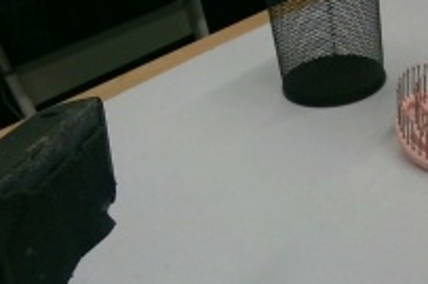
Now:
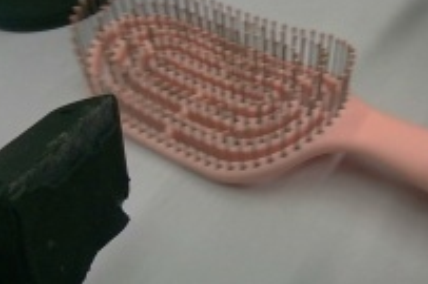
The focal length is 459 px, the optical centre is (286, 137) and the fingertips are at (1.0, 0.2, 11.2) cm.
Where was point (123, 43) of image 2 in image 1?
[420, 109]
